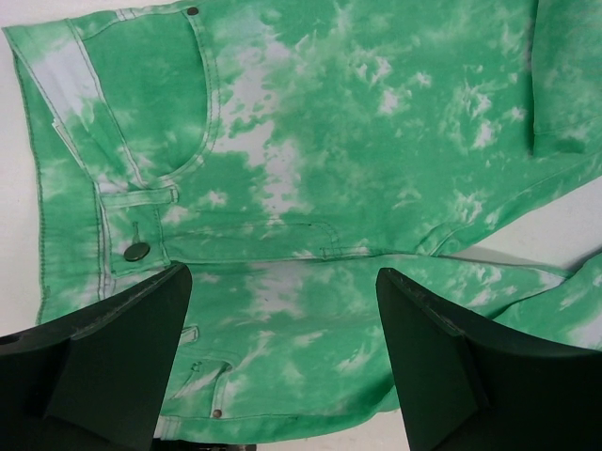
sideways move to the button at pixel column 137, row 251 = 11.4 centimeters left.
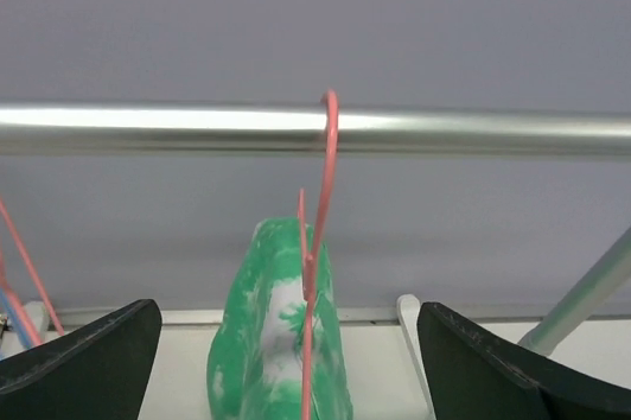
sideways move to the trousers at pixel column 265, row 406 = 2.2 centimeters left.
